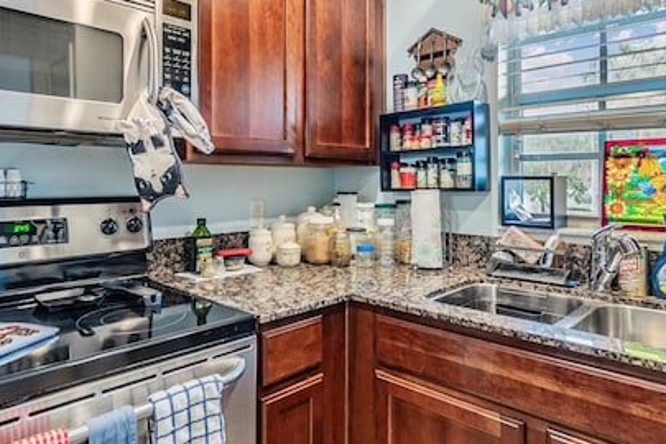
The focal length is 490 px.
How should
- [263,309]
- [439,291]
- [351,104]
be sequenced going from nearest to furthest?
[263,309] → [439,291] → [351,104]

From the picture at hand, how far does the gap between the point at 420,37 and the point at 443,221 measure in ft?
2.60

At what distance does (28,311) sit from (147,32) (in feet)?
2.70

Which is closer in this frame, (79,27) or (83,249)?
(79,27)

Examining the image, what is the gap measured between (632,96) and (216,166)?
4.91 ft

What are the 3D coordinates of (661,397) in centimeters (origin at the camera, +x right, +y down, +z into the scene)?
(66, 35, 106)

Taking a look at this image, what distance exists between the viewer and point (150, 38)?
4.28 ft

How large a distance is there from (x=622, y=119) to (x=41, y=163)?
6.12 ft

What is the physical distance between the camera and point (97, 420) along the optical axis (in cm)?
94

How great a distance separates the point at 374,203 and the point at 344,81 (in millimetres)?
575

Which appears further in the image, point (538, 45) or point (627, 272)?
point (538, 45)

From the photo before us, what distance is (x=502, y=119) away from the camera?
1902 mm

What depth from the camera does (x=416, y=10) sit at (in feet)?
6.89

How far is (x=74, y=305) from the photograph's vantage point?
4.48 feet

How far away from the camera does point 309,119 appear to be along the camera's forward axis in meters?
1.88

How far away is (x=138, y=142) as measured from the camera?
4.21 feet

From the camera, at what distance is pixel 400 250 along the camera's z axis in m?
2.05

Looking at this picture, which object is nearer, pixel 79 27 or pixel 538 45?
pixel 79 27

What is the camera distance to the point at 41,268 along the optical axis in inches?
56.5

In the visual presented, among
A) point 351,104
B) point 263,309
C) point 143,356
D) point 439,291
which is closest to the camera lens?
point 143,356

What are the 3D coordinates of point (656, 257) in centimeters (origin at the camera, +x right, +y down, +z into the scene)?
(99, 10, 157)

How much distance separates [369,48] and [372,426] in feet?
4.95

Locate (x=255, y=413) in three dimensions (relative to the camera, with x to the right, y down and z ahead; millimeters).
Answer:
(-203, 493, 1310)
